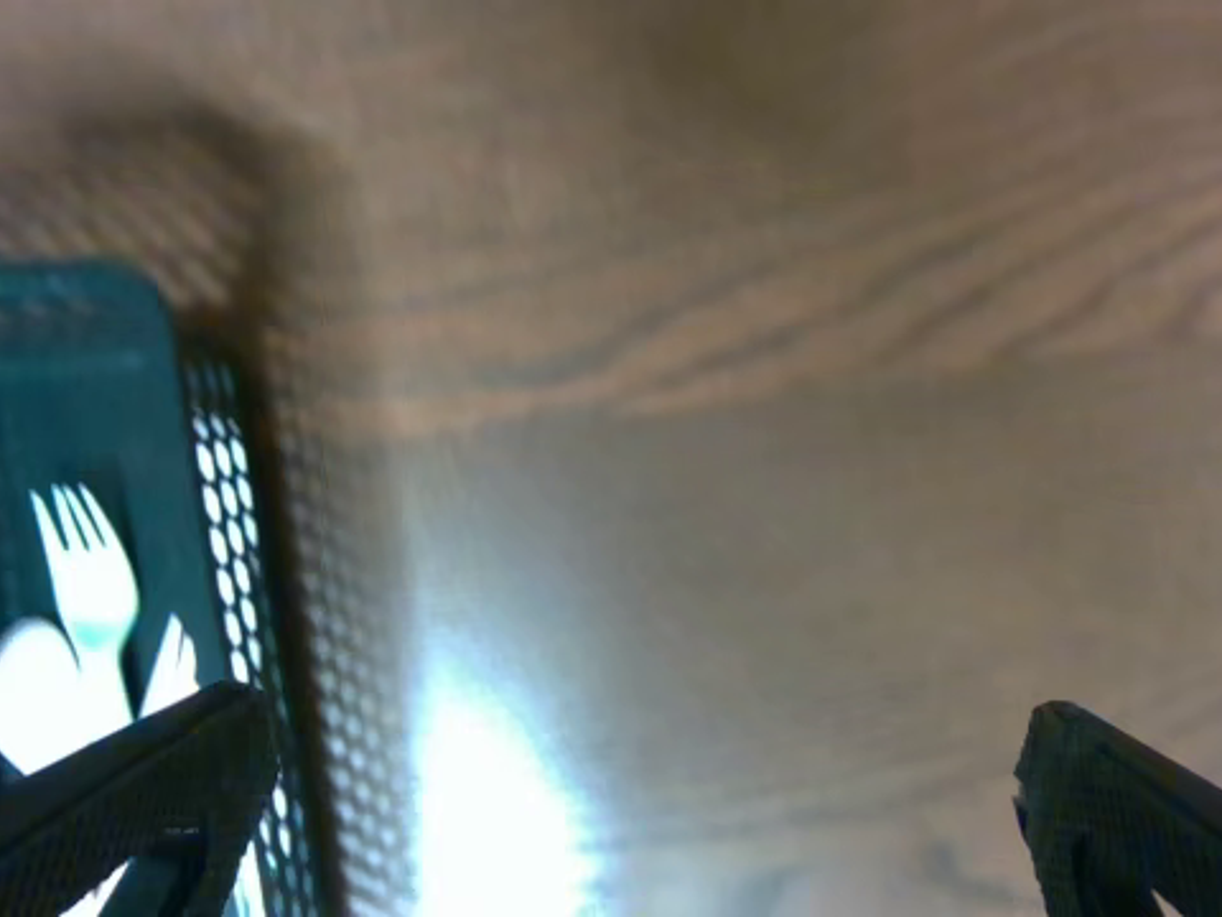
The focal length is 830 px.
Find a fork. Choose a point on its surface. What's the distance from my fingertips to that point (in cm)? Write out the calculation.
Where the fingertips would meet: pixel (637, 758), depth ≈ 9.5 cm
Fork: pixel (95, 584), depth ≈ 27.9 cm
Forward = object depth - fingertip depth = 27.9 - 9.5 = 18.4 cm
Right of the fingertips ≈ -18.5 cm
Down from the fingertips ≈ 0.9 cm
Straight-line distance = √(forward² + right² + down²) = √(18.4² + (-18.5)² + 0.9²) = 26.1 cm
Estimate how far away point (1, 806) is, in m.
0.07
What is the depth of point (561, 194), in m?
0.29
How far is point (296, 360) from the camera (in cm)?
28.9
